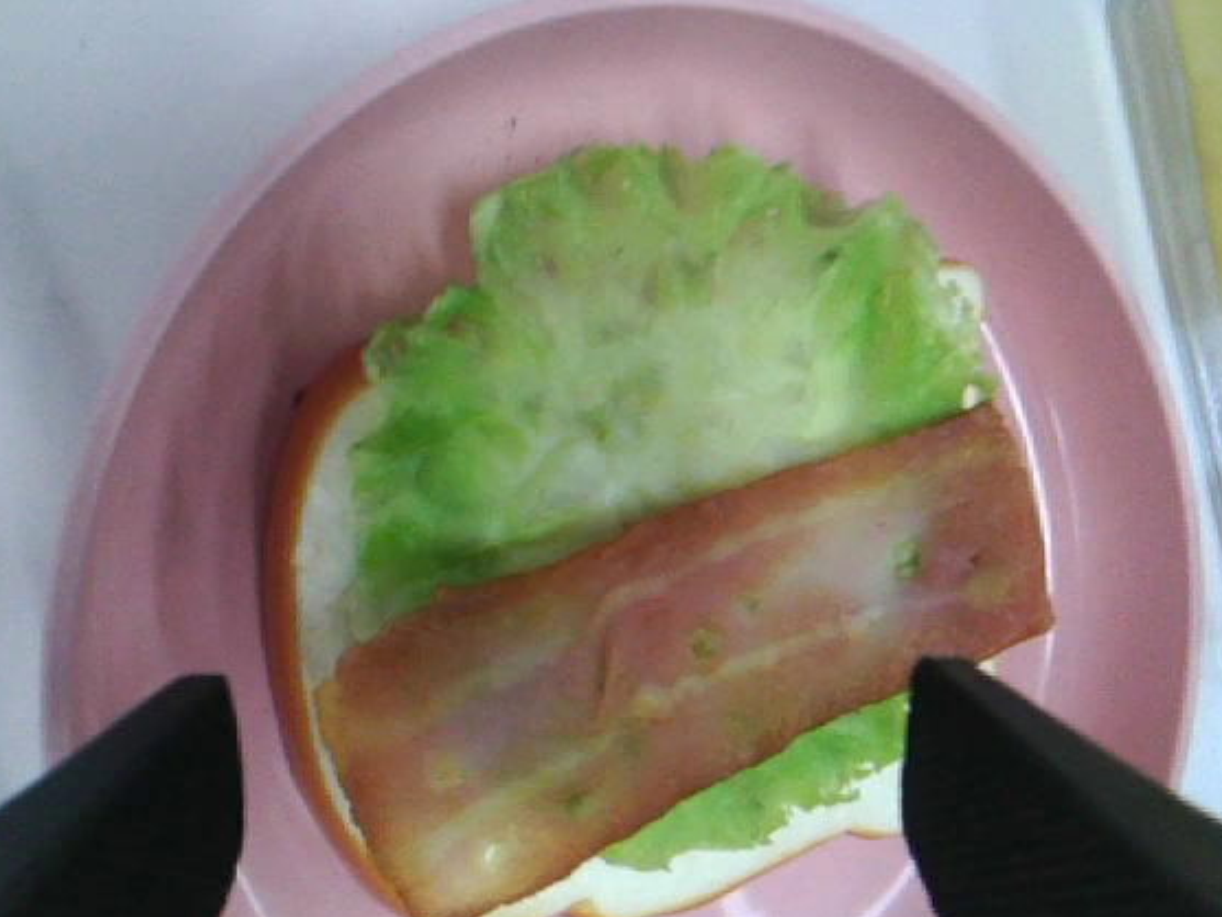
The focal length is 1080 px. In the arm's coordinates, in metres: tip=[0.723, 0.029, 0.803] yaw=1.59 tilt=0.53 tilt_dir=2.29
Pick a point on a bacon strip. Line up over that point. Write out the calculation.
Bacon strip: pixel (529, 716)
Where the gripper would land: (459, 676)
Gap right in the picture ≈ 0.011 m
Gap up in the picture ≈ -0.006 m
Picture right, in the arm's axes = (cos(yaw), sin(yaw)) = (cos(1.59), sin(1.59)) = (-0.019, 1.000)
Picture up, in the arm's axes = (-sin(yaw), cos(yaw)) = (-1.000, -0.019)
Move = gap right · picture right + gap up · picture up = 0.011 · (-0.019, 1.000) + (-0.006) · (-1.000, -0.019) = (0.006, 0.011) m
New position = tip + move = (0.723, 0.029) + (0.006, 0.011) = (0.729, 0.040) m
Length of the move = √(0.006² + 0.011²) = 0.013 m
Lined up already (within 0.02 m)? 0.013 < 0.02, so yes
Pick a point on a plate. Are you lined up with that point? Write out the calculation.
Plate: pixel (343, 233)
Where the gripper would land: (459, 676)
Gap right in the picture ≈ -0.012 m
Gap up in the picture ≈ 0.064 m
Picture right, in the arm's axes = (cos(yaw), sin(yaw)) = (cos(1.59), sin(1.59)) = (-0.019, 1.000)
Picture up, in the arm's axes = (-sin(yaw), cos(yaw)) = (-1.000, -0.019)
Move = gap right · picture right + gap up · picture up = -0.012 · (-0.019, 1.000) + 0.064 · (-1.000, -0.019) = (-0.064, -0.013) m
New position = tip + move = (0.723, 0.029) + (-0.064, -0.013) = (0.659, 0.016) m
Length of the move = √((-0.064)² + (-0.013)²) = 0.065 m
Lined up (within 0.02 m)? 0.065 ≥ 0.02, so no
